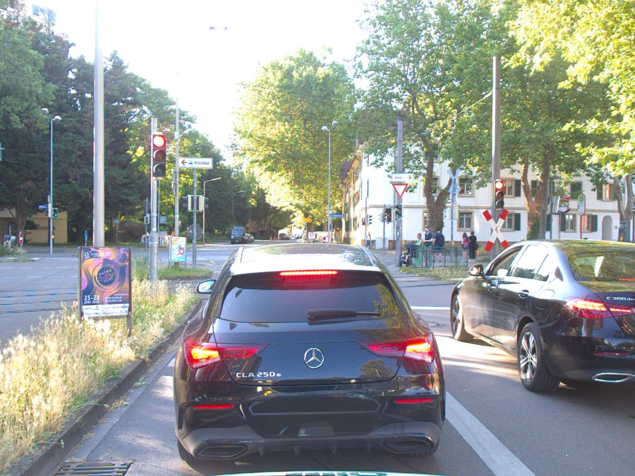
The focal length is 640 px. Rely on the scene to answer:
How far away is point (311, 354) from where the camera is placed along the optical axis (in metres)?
3.53

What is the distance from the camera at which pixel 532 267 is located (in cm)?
708

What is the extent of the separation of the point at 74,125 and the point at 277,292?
2211 inches

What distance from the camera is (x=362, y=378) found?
349cm

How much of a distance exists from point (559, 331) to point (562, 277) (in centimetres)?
50

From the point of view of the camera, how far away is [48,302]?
1461 centimetres

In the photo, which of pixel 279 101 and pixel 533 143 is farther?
pixel 279 101

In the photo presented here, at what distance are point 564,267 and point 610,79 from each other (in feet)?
36.9

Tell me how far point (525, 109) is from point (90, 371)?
32907 millimetres

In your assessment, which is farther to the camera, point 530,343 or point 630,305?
point 530,343

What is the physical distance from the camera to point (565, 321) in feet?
19.0

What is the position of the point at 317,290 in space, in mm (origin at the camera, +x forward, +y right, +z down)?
(3958, 1, 306)

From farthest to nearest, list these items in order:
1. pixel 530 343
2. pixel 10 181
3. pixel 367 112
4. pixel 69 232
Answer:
1. pixel 69 232
2. pixel 10 181
3. pixel 367 112
4. pixel 530 343

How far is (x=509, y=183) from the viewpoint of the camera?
5958 cm

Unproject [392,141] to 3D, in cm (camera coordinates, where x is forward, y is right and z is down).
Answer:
(5050, 590, -721)

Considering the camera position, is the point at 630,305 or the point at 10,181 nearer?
the point at 630,305

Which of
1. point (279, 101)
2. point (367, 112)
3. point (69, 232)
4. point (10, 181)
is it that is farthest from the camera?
point (69, 232)

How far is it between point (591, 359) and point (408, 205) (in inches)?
2109

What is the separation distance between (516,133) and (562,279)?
2937 centimetres

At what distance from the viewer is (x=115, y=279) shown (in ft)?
27.0

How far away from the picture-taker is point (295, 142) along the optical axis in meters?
61.7

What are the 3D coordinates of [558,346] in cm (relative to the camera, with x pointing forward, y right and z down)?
(563, 209, 90)

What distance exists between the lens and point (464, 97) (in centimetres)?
3565
